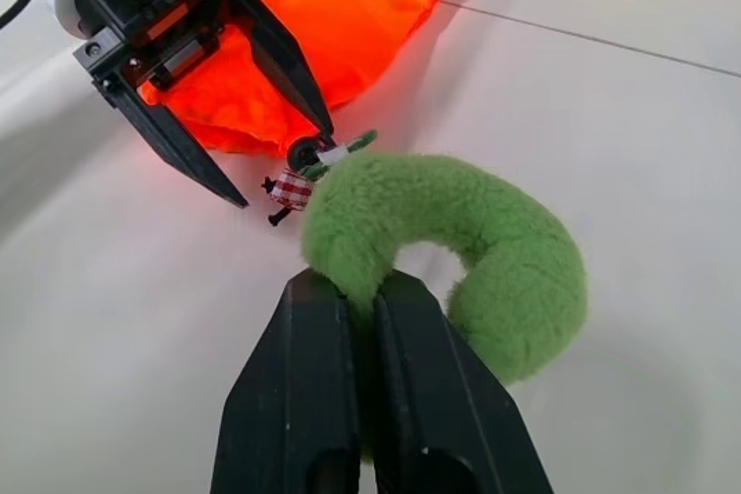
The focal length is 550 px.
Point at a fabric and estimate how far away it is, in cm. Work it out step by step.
Position in the image: (519, 307)
Edge pixels: (315, 194), (584, 318)
Span in the image = √((584 − 315)² + (318 − 194)²) = 296 px
Real span ≈ 4.8 cm
Depth = focal length × real span ÷ span in the image = 550 × 4.8 ÷ 296 = 8.9 cm
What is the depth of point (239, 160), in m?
0.268
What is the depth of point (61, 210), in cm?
27.8
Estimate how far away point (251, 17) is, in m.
0.225
